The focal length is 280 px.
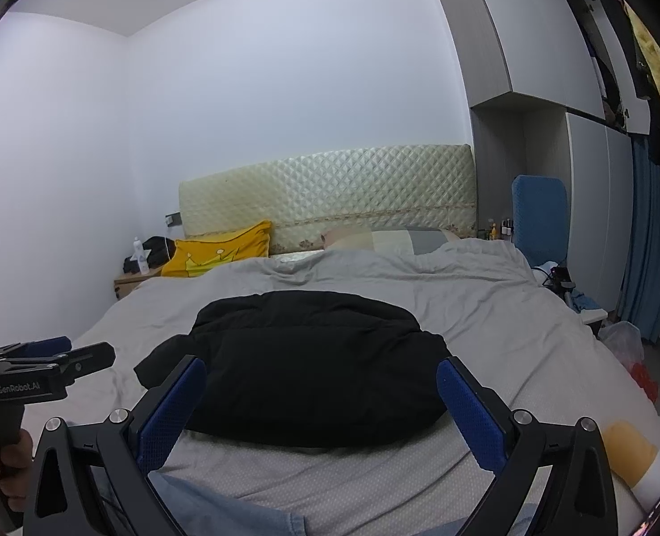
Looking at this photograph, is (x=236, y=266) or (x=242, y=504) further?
(x=236, y=266)

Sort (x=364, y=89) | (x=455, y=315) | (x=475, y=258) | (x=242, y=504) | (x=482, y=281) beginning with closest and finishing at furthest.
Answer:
(x=242, y=504) < (x=455, y=315) < (x=482, y=281) < (x=475, y=258) < (x=364, y=89)

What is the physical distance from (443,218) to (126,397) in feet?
4.955

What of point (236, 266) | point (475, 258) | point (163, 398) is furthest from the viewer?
point (236, 266)

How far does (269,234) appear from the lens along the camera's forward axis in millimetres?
1412

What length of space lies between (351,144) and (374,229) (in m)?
0.493

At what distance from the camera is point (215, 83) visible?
4.237ft

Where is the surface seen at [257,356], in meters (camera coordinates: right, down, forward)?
(-0.107, 0.130, 0.381)

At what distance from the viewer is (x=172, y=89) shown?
1.299 metres

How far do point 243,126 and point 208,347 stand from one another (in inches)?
54.33

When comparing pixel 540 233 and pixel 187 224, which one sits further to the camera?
pixel 187 224

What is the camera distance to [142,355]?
61.1 centimetres

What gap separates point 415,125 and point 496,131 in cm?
48.1

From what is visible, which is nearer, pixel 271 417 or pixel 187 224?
pixel 271 417

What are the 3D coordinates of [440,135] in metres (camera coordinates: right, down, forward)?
(0.615, -0.739, 1.307)

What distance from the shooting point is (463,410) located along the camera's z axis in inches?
3.34

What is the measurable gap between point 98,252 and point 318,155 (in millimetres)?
1426

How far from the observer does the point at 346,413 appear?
1.072ft

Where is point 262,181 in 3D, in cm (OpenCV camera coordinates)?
(-35.9, -46.8, 140.4)

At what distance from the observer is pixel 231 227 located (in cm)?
148.1

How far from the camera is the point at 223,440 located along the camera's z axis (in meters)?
0.372

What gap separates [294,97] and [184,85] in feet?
2.521

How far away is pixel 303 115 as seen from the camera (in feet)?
4.398
